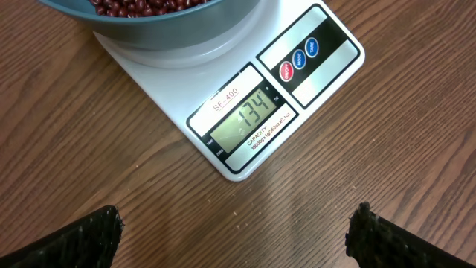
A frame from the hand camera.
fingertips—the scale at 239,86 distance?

From the fingertips, the distance to the scale at 239,86 comes to 110 mm.

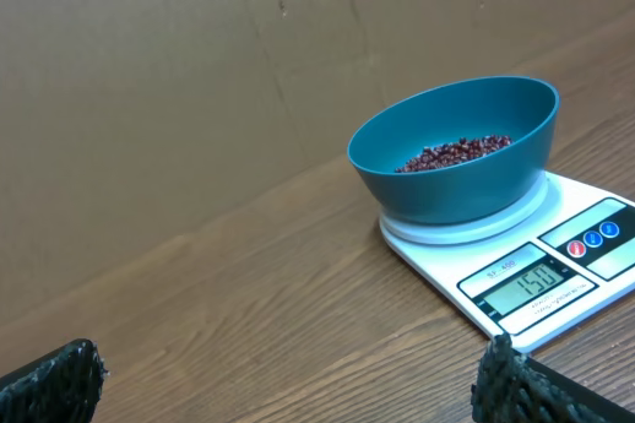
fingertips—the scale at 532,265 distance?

From the fingertips, the distance to the scale at 532,265 comes to 245 mm.

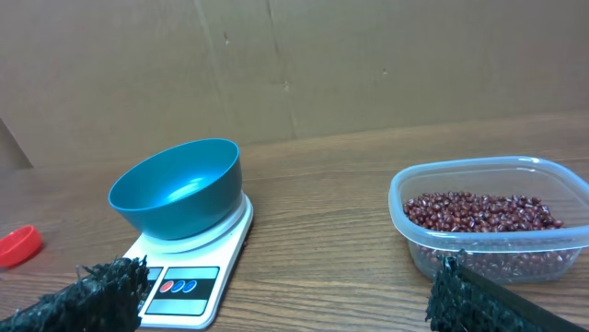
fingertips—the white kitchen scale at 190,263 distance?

From the fingertips, the distance to the white kitchen scale at 190,263 comes to 281 mm.

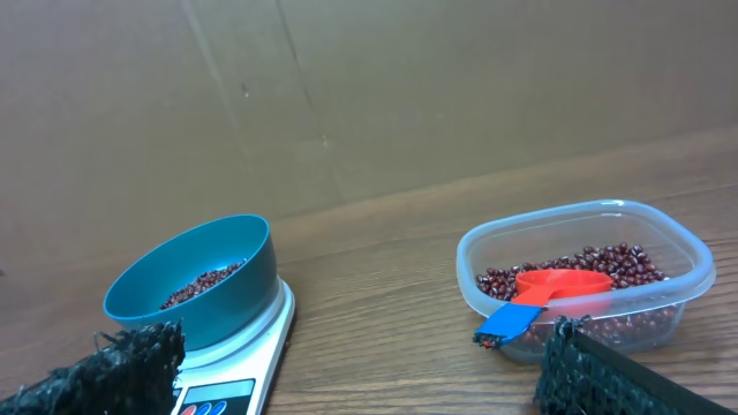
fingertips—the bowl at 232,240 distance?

From the fingertips, the distance to the bowl at 232,240 comes to 386 mm.

